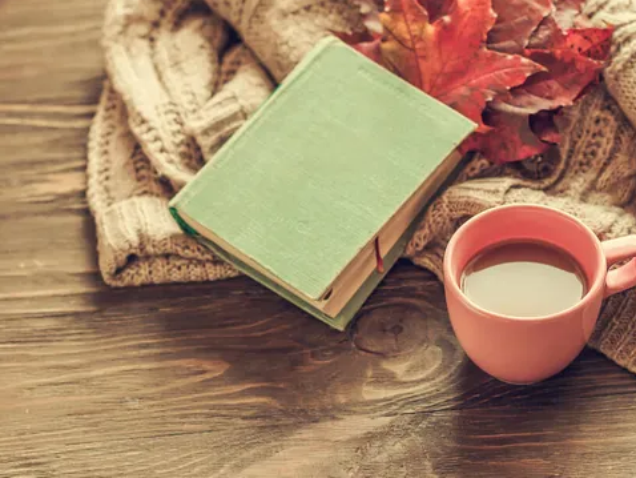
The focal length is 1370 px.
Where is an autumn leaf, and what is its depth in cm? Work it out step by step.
Location: (449, 49)
Endpoints: (385, 8), (511, 87)
Span in the image = sqrt((511 - 385)**2 + (87 - 8)**2) = 149 px
Real span ~ 9.0 cm
Distance from the camera = focal length * real span / span in the image = 1370 * 9.0 / 149 = 82.8 cm
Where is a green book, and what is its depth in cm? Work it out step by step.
Location: (325, 181)
Endpoints: (237, 266), (421, 91)
Span in the image = sqrt((421 - 237)**2 + (266 - 91)**2) = 254 px
Real span ~ 15.2 cm
Distance from the camera = focal length * real span / span in the image = 1370 * 15.2 / 254 = 82.0 cm
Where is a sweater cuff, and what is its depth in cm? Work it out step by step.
Location: (151, 246)
Endpoints: (97, 227), (233, 276)
Span in the image = sqrt((233 - 97)**2 + (276 - 227)**2) = 145 px
Real span ~ 9.0 cm
Distance from the camera = focal length * real span / span in the image = 1370 * 9.0 / 145 = 85.0 cm
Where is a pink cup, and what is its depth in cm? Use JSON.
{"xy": [550, 332], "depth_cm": 73.7}
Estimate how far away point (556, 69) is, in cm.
83.7
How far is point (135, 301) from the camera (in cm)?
85.4
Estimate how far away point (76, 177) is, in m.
0.915
